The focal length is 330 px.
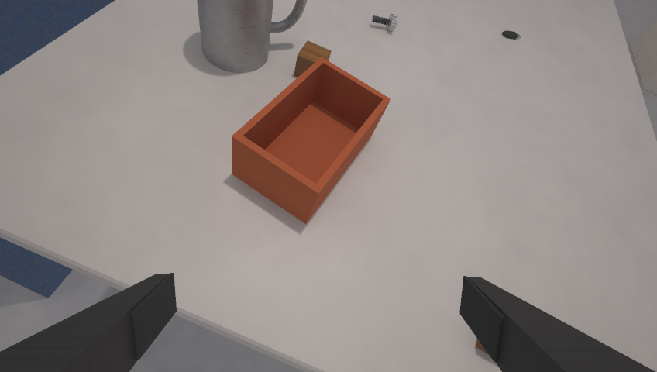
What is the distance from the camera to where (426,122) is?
353mm

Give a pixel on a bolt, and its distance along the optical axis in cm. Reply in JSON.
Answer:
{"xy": [388, 22], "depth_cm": 41.5}

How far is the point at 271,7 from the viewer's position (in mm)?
297

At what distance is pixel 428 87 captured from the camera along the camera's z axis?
384mm

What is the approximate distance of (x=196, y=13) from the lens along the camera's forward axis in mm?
358

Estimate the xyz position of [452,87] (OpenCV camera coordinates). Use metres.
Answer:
(0.147, -0.116, 0.395)

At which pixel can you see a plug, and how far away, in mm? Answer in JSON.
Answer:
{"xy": [510, 35], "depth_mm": 481}

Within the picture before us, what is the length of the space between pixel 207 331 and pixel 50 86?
793 millimetres

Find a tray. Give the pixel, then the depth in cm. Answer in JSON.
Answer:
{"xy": [307, 137], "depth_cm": 30.2}

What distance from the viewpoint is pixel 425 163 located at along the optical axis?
0.323 metres

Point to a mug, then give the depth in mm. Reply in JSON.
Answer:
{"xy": [240, 32], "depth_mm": 290}

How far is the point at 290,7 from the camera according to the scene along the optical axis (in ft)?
1.321

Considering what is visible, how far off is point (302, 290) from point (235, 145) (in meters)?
0.112

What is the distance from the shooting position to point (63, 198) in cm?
22.9

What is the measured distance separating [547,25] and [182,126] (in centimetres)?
57.7

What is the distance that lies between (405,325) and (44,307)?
1004 mm

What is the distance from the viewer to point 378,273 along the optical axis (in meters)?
0.254

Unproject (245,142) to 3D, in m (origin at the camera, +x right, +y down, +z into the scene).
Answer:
(-0.056, -0.029, 0.227)

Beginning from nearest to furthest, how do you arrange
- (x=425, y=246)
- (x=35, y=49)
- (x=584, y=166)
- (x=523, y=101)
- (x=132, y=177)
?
1. (x=132, y=177)
2. (x=425, y=246)
3. (x=584, y=166)
4. (x=523, y=101)
5. (x=35, y=49)

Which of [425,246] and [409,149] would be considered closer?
[425,246]

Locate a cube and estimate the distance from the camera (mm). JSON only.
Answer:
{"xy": [309, 56], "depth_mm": 323}

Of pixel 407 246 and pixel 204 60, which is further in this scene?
pixel 204 60
